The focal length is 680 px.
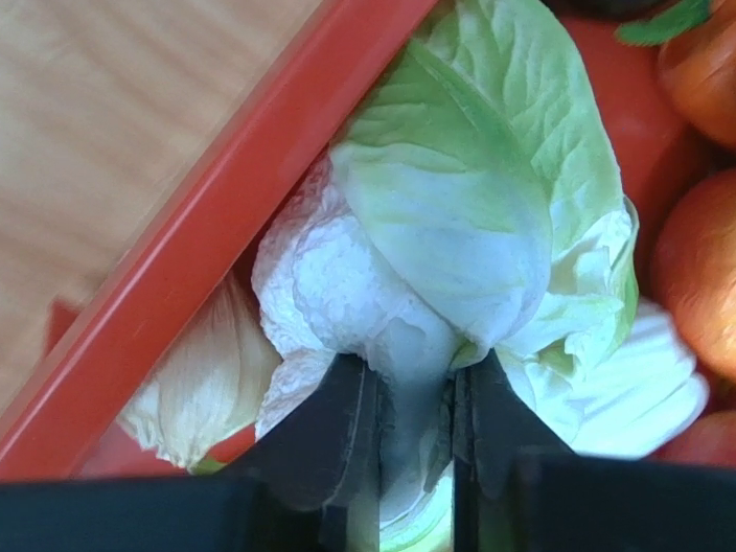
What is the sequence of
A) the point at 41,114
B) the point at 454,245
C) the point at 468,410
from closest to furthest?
the point at 468,410
the point at 454,245
the point at 41,114

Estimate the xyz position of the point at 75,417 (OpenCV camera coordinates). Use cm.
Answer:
(-5.2, 2.5, 12.4)

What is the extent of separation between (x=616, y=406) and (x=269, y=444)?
0.166 metres

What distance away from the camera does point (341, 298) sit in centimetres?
12.6

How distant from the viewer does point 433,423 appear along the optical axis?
0.417ft

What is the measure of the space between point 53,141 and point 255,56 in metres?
0.056

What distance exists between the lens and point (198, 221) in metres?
0.118

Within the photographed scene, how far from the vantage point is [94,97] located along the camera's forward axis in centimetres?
17.5

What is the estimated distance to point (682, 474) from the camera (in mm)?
33

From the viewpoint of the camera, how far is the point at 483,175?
0.399ft

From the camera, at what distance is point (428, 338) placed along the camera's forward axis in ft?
0.399

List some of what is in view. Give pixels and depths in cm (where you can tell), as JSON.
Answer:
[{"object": "green-white toy cabbage", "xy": [475, 196], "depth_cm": 12.1}, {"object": "garlic bulb", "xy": [200, 384]}, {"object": "red tray", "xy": [224, 227], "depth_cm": 11.9}]

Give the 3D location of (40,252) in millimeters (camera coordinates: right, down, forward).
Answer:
(-86, -6, 184)

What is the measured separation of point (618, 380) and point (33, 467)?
0.172 meters

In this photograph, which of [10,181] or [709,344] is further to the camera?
[709,344]

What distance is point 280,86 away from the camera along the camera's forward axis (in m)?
0.115

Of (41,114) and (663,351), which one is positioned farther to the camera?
(663,351)

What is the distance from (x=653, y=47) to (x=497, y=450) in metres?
0.189
